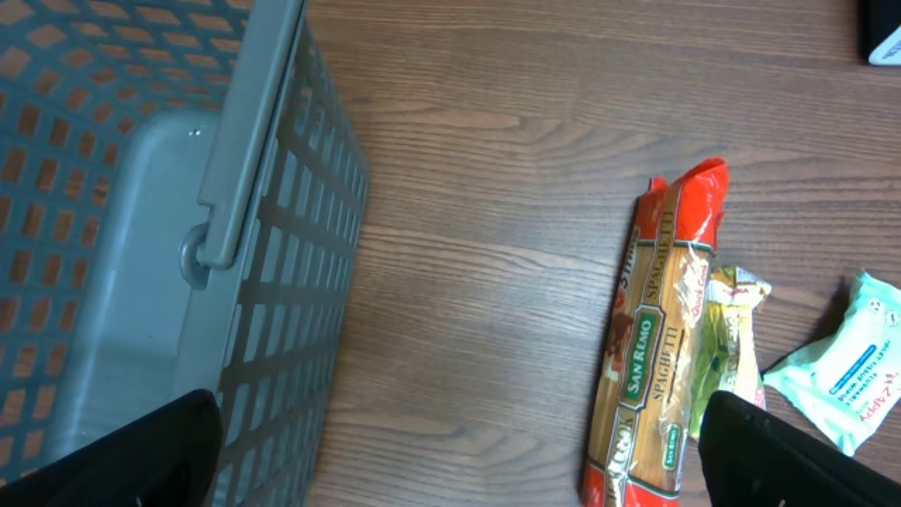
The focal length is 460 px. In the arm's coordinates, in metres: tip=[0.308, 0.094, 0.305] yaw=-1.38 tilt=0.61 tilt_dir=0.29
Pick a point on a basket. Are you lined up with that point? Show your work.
Basket: at (183, 166)
Where the gripper would land, going straight down: (475, 345)
Error right in the image: about -0.276 m
Error up in the image: about 0.164 m
Image right, in the arm's axes = (cos(yaw), sin(yaw)) = (cos(-1.38), sin(-1.38)) = (0.190, -0.982)
Image up, in the arm's axes = (-sin(yaw), cos(yaw)) = (0.982, 0.190)
Move = error right * image right + error up * image up = -0.276 * (0.190, -0.982) + 0.164 * (0.982, 0.190) = (0.109, 0.302) m
Target = tip + move = (0.308, 0.094) + (0.109, 0.302) = (0.417, 0.396) m
Distance to move = sqrt(0.109^2 + 0.302^2) = 0.321 m
Lined up (within 0.02 m)? 0.321 >= 0.02, so no
